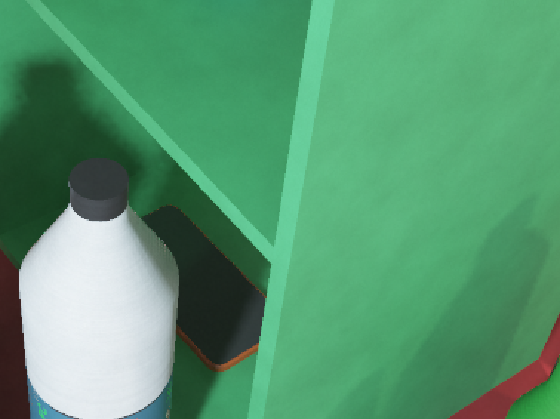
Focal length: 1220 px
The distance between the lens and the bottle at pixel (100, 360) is 26.1 in.
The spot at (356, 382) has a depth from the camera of 29.8 in.
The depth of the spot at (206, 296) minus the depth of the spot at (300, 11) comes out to 8.3 in.
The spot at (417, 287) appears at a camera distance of 28.3 in.
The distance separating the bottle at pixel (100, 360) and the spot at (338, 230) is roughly 6.1 in.
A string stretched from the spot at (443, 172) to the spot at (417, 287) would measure 4.0 in.
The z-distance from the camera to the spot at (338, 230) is 24.0 in.
